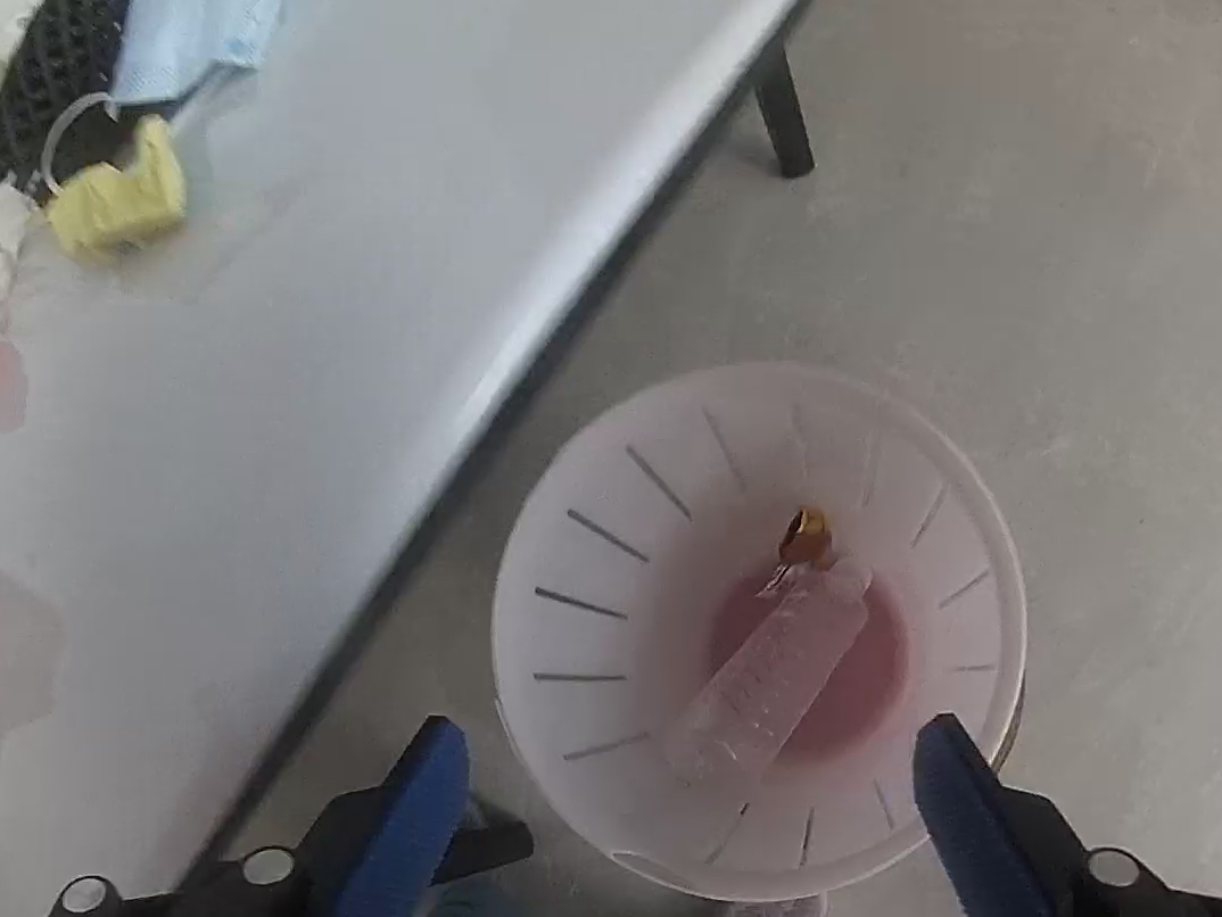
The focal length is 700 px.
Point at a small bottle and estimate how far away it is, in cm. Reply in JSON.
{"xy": [744, 717], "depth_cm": 42.4}
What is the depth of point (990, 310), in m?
0.838
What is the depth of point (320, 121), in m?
0.138
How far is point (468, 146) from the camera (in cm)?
11.9
